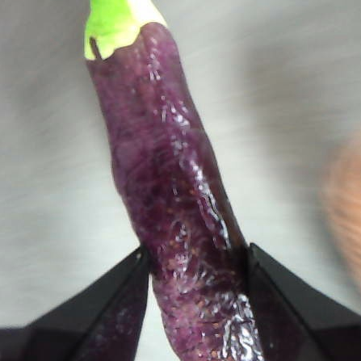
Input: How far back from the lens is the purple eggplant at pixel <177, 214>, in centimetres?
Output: about 11.7 cm
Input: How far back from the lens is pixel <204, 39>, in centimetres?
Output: about 27.3 cm
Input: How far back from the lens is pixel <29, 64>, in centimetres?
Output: about 24.1 cm
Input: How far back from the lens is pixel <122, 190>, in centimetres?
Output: about 12.4 cm
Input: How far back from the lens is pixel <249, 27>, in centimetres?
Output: about 28.2 cm
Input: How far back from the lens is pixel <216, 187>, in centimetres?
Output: about 11.9 cm
